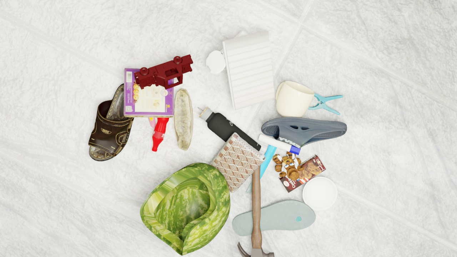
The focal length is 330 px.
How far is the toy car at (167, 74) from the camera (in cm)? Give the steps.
Edges: (135, 82), (193, 62)
Physical span across the view ~ 17.5 cm
Apparent span = sqrt((193 - 135)**2 + (82 - 62)**2) = 61 px
Distance = focal length * physical span / apparent span = 330 * 17.5 / 61 = 94.7 cm
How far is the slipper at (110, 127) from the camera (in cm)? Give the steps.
Edges: (123, 84), (102, 161)
Physical span across the view ~ 24.7 cm
Apparent span = sqrt((123 - 102)**2 + (161 - 84)**2) = 80 px
Distance = focal length * physical span / apparent span = 330 * 24.7 / 80 = 101.9 cm
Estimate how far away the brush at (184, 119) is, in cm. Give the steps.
Edges: (183, 88), (183, 150)
Physical span across the view ~ 19.2 cm
Apparent span = 150 - 88 = 62 px
Distance = focal length * physical span / apparent span = 330 * 19.2 / 62 = 102.2 cm
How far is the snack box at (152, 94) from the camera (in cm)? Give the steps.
Edges: (123, 91), (173, 91)
Physical span across the view ~ 15.0 cm
Apparent span = 173 - 123 = 50 px
Distance = focal length * physical span / apparent span = 330 * 15.0 / 50 = 99.0 cm
